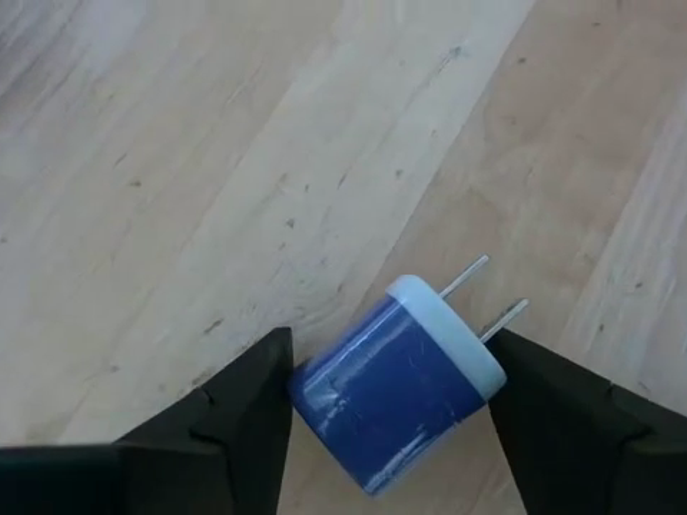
Q1. The surface at (639, 92) is how far from the small blue plug adapter at (385, 386), in mm?
A1. 111 millimetres.

Q2. quick q: the small blue plug adapter at (385, 386) under 200 millimetres from the cam? Return a boolean.
A2. True

Q3. Estimate depth: the surface at (202, 130). I need it in mm.
A3. 124 millimetres.

Q4. am i right that the surface at (391, 355) is further from camera than the surface at (368, 268)
Return a boolean.
A4. False

Q5. What distance is the surface at (285, 148) from the camera at, in mm?
A5. 123 millimetres.

